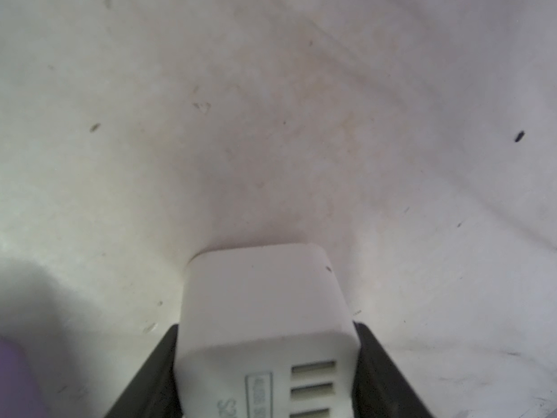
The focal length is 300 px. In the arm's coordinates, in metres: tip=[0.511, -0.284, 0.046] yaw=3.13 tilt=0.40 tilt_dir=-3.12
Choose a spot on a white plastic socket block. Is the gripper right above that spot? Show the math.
White plastic socket block: at (269, 345)
Spot straight below the gripper: (271, 341)
Offset right in the picture: about -0.006 m
Offset up in the picture: about 0.020 m
Picture right, in the arm's axes = (cos(yaw), sin(yaw)) = (cos(3.13), sin(3.13)) = (-1.000, 0.012)
Picture up, in the arm's axes = (-sin(yaw), cos(yaw)) = (-0.012, -1.000)
Move = offset right * picture right + offset up * picture up = -0.006 * (-1.000, 0.012) + 0.020 * (-0.012, -1.000) = (0.006, -0.020) m
Goal = tip + move = (0.511, -0.284) + (0.006, -0.020) = (0.517, -0.304) m
Length of the move = sqrt(0.006^2 + (-0.020)^2) = 0.021 m
Lined up (within 0.02 m)? 0.021 >= 0.02, so no
